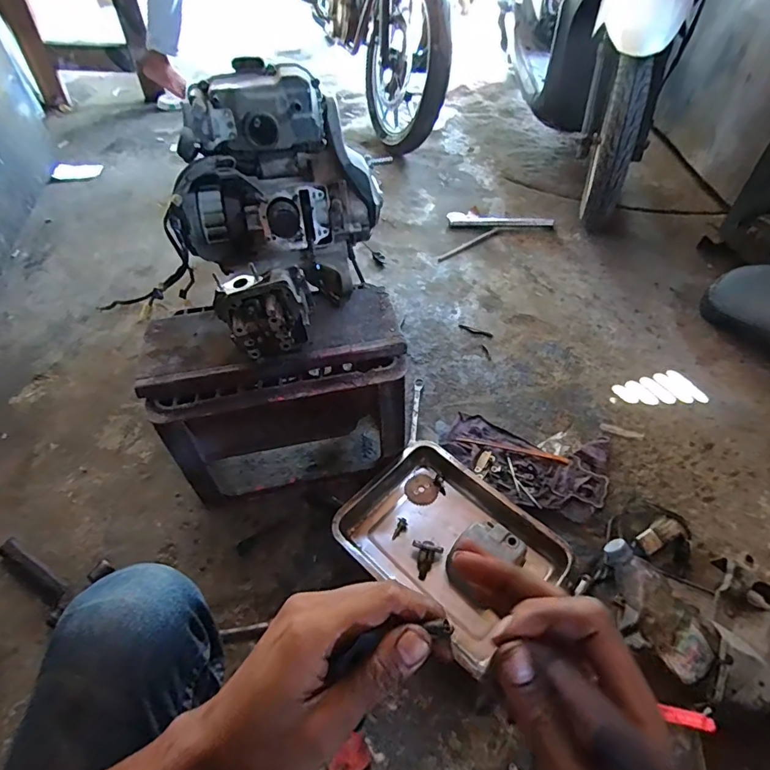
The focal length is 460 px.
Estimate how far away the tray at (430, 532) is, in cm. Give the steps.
Opposite edges: (339, 508), (490, 659)
True span: about 36.8 cm
Apparent span = sqrt((490 - 339)^2 + (659 - 508)^2) = 214 px
Depth = focal length * true span / apparent span = 460 * 36.8 / 214 = 79.1 cm
